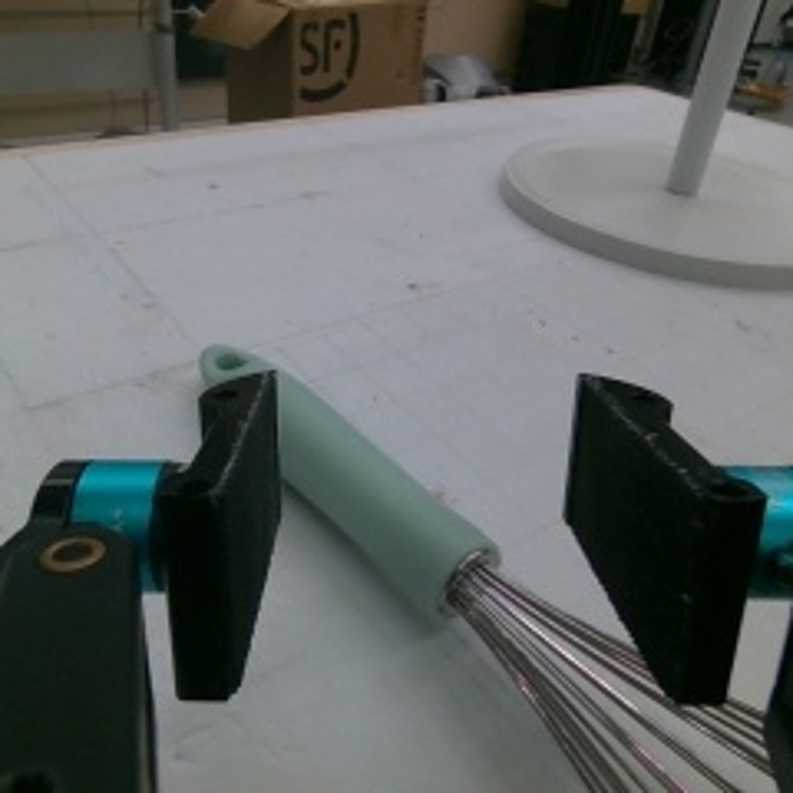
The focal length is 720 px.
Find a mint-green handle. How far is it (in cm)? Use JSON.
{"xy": [417, 540], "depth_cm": 17.4}
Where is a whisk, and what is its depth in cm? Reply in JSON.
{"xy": [576, 669], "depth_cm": 16.9}
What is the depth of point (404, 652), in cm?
17.2
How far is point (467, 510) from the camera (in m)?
0.211
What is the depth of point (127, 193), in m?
0.397
